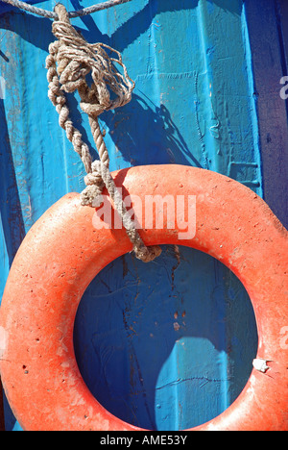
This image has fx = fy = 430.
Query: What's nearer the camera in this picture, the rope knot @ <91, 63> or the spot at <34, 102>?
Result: rope knot @ <91, 63>
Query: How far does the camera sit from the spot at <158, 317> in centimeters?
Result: 117.9
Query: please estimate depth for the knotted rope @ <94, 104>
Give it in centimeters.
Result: 105.4
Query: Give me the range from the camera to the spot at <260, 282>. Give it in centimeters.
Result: 104.2
